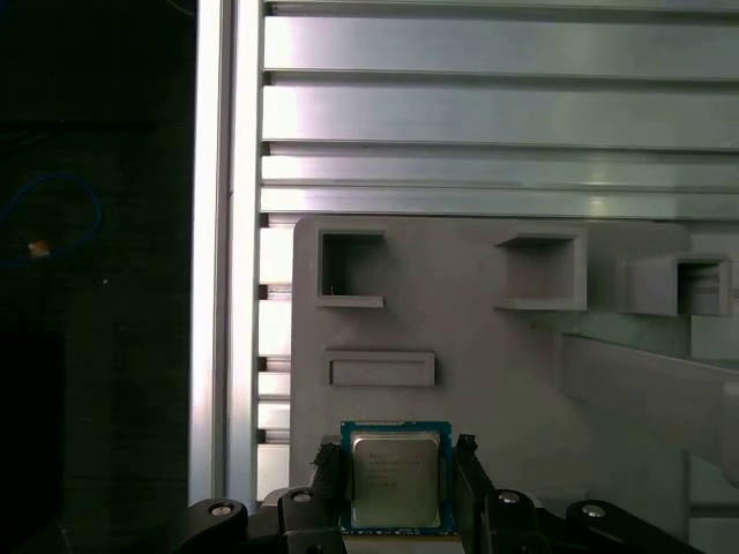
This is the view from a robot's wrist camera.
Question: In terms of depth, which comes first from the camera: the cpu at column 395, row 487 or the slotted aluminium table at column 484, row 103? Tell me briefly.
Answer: The cpu, by the look of it.

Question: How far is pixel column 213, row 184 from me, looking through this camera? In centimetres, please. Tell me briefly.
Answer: Maybe 25.2 cm.

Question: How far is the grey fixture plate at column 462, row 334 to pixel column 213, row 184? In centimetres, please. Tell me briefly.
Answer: Approximately 15.9 cm.

